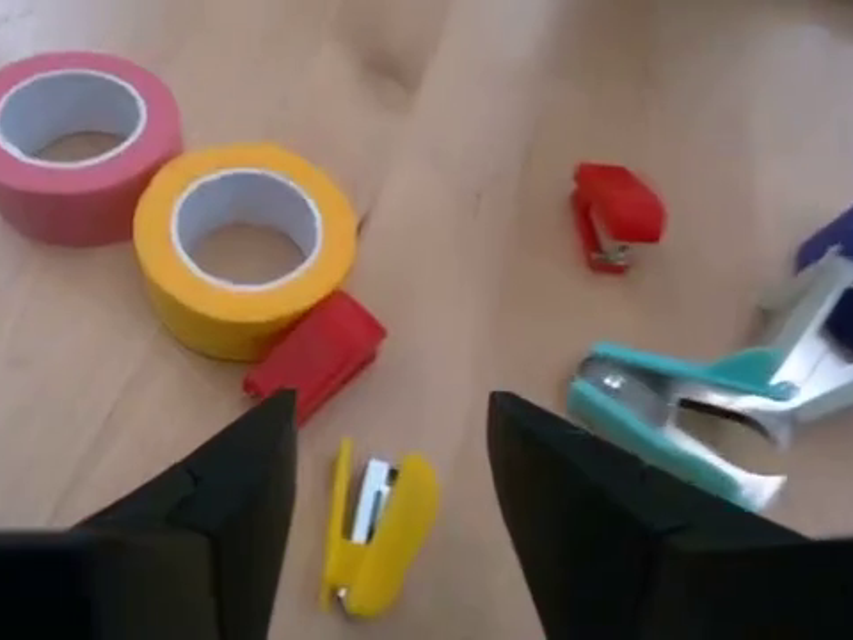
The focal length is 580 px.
### With x counting up from the image's left edge, would assigning the pink tape seen at (70,144)'s x to the small yellow stapler seen at (374,516) by mistake give an x that is too large or too small?
A) too small
B) too large
A

### Which border of the frame, left or right, lies furthest from the yellow tape seen at (244,240)?
A) left
B) right
B

### Is the yellow tape seen at (244,240)'s center x pixel coordinate less than the small yellow stapler seen at (374,516)'s?
A) yes
B) no
A

### Which side of centre, left or right, is the only one the teal stapler remover is absent from?
A) right
B) left
B

### If the image's left-right axis were kept as is, which side of the teal stapler remover would the red stapler seen at (317,356) be on: left or right?
A) right
B) left
B

### As a shutter curtain closes across the frame starting from the right, which is hidden last, the pink tape seen at (70,144) or the red stapler seen at (317,356)?
A) the pink tape
B) the red stapler
A

